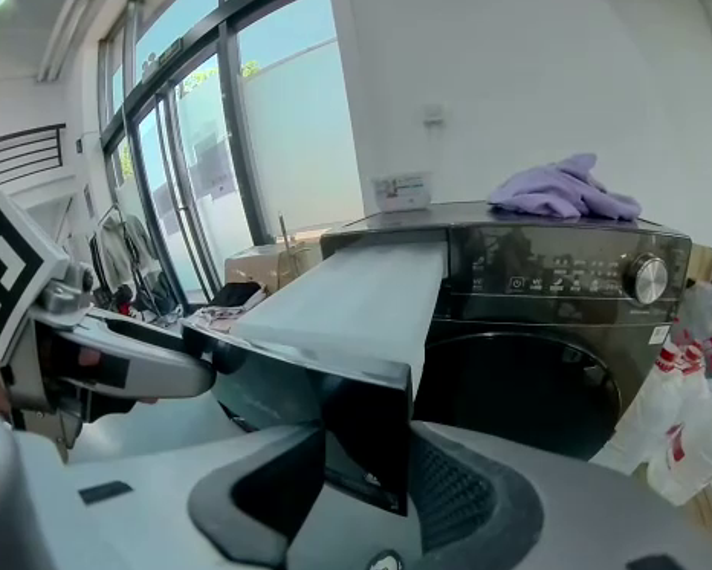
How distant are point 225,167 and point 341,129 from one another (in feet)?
3.365

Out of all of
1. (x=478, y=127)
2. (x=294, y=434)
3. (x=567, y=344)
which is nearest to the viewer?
(x=294, y=434)

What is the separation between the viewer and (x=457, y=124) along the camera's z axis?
0.855 metres

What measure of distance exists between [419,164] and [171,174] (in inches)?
89.99

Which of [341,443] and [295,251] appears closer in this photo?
[341,443]

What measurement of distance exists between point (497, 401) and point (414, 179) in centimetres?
48.7

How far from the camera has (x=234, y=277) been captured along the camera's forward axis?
1.357 m

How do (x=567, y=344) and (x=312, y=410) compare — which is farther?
(x=567, y=344)

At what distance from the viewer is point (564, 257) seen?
22.0cm

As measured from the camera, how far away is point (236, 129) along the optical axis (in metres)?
1.458

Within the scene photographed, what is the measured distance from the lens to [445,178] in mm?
962

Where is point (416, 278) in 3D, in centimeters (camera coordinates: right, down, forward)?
(5.6, -0.6, 20.8)

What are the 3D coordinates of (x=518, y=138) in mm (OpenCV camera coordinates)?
(682, -652, 780)

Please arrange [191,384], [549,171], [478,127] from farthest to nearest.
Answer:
[478,127] > [549,171] > [191,384]

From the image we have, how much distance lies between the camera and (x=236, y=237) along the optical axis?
1886mm

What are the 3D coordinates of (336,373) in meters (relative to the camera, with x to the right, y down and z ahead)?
(-0.009, 0.038, 0.094)

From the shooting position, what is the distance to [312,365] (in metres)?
0.100

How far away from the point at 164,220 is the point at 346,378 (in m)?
3.013

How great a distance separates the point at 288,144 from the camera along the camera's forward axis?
4.671 ft

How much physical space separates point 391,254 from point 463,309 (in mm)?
125

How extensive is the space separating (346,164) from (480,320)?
4.382 feet

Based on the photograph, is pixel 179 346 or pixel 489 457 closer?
pixel 489 457

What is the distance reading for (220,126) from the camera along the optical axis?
5.021 feet
